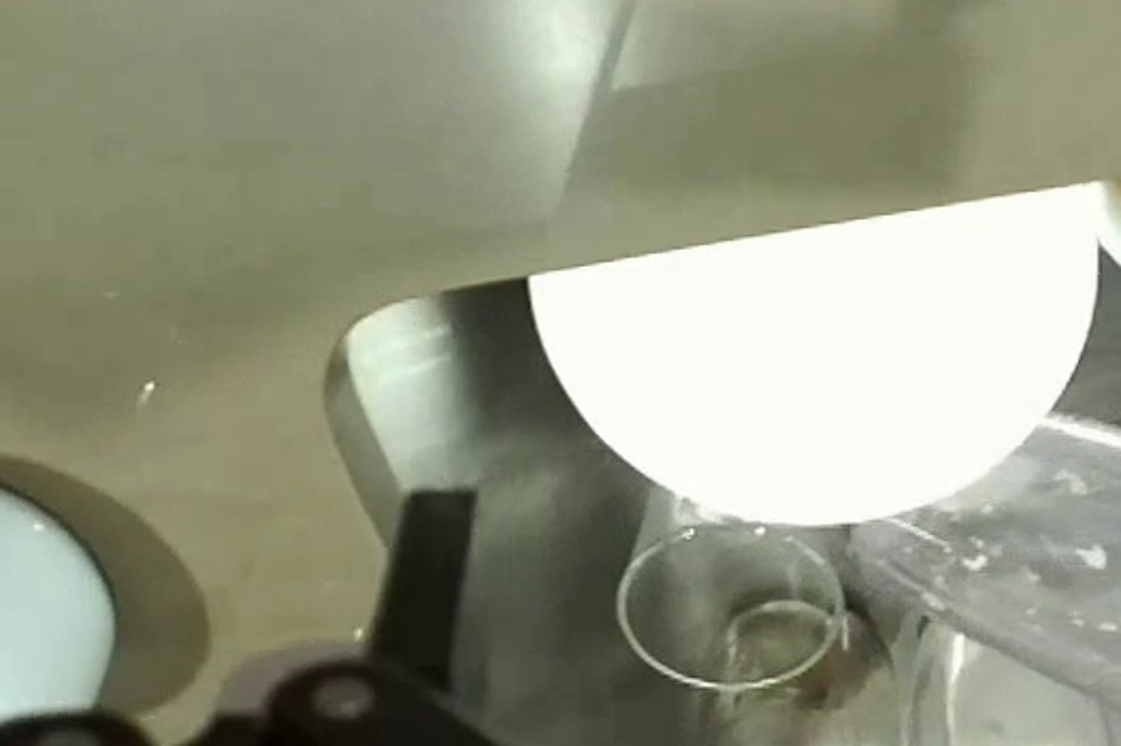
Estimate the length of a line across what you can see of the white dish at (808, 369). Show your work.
Actual span ≈ 15.0 cm
Edge pixels: (584, 416), (1086, 332)
Span in the image = √((1086 − 584)² + (416 − 332)²) = 509 px
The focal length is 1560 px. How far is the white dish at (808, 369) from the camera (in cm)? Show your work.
Distance from the camera = focal length × actual span ÷ span in the image = 1560 × 15.0 ÷ 509 = 46.0 cm
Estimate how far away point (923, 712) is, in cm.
58.8
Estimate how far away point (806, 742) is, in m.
0.647
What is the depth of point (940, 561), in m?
0.504
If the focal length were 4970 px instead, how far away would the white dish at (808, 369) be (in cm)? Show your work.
Distance from the camera = focal length × actual span ÷ span in the image = 4970 × 15.0 ÷ 509 = 146.5 cm
